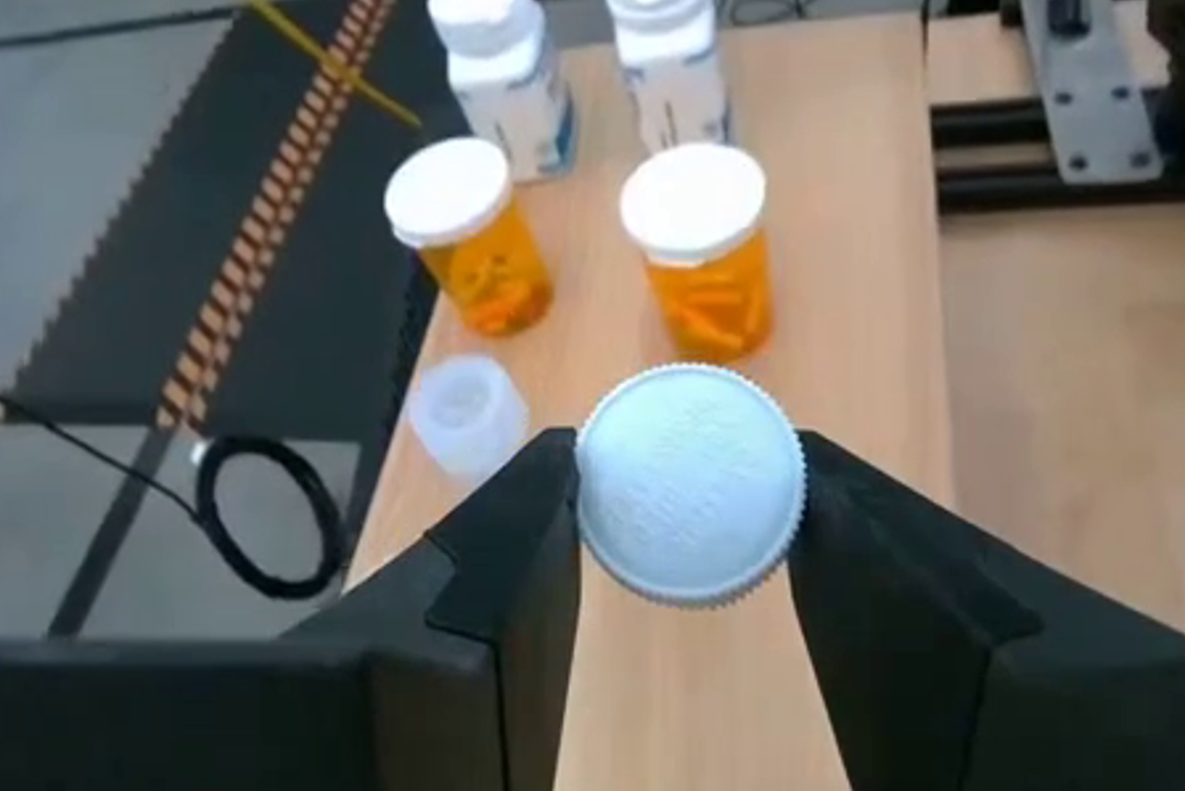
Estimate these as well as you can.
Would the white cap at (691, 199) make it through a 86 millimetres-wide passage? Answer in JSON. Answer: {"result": true}
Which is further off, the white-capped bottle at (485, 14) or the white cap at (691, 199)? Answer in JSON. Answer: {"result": "white-capped bottle"}
